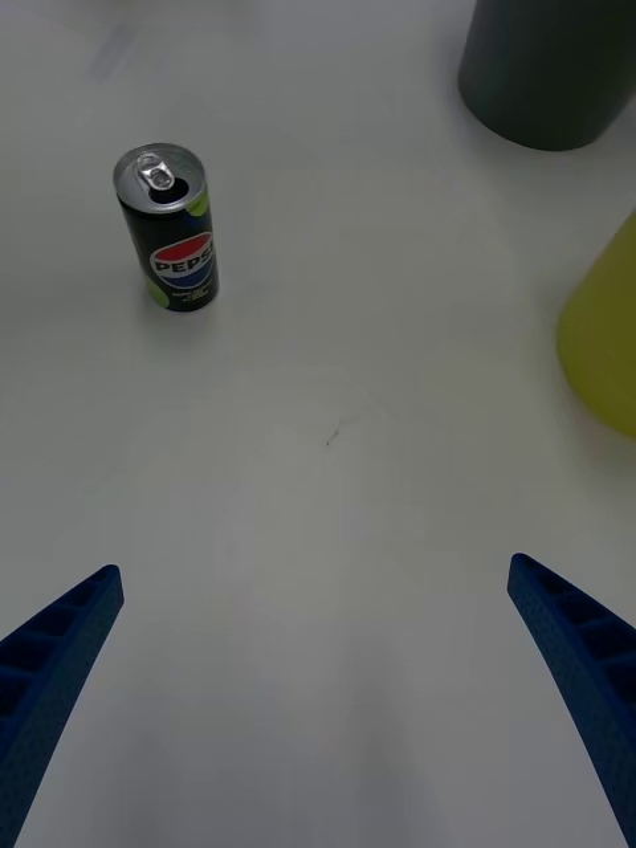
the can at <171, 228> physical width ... 0.05 m
